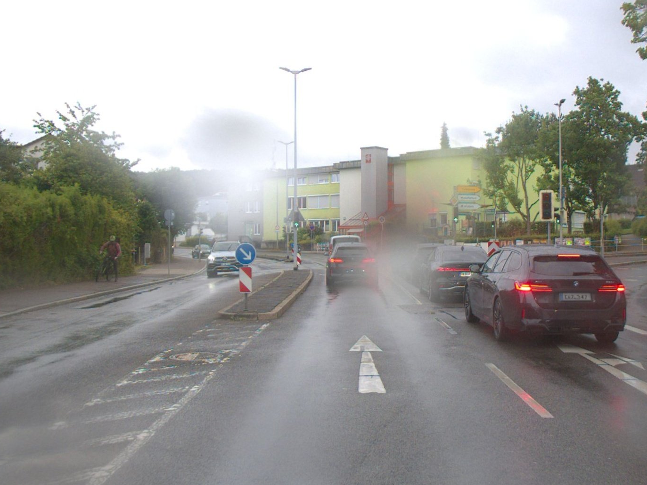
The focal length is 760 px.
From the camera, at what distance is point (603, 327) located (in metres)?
11.1

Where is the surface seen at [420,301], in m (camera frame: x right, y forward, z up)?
(2.52, 19.63, -1.45)

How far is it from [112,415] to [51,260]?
2171 centimetres

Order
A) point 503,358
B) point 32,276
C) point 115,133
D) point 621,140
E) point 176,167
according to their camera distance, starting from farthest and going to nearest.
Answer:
point 176,167 > point 621,140 > point 115,133 > point 32,276 > point 503,358

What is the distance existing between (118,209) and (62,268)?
11.6 meters

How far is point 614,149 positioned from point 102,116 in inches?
1656

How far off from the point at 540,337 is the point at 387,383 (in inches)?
159

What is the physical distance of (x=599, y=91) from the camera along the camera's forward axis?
2642 inches

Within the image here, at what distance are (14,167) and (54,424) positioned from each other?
3540cm

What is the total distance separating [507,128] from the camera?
66.0m

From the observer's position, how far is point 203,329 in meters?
13.3

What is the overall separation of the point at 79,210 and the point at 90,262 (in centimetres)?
265

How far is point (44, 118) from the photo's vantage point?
5645 centimetres

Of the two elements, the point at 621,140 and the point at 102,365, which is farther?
the point at 621,140

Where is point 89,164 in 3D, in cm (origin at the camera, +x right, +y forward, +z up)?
(-1219, 4045, 389)

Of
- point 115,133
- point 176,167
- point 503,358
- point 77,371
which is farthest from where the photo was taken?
point 176,167

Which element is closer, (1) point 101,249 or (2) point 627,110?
(1) point 101,249

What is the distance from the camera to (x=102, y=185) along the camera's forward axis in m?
40.2

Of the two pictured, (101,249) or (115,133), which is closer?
(101,249)

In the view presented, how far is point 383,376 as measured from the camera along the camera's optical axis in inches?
340

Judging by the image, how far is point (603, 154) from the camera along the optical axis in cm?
6624

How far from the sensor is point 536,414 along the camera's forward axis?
10.9 m

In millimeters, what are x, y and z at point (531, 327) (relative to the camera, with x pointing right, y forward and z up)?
(3079, 11128, -1199)
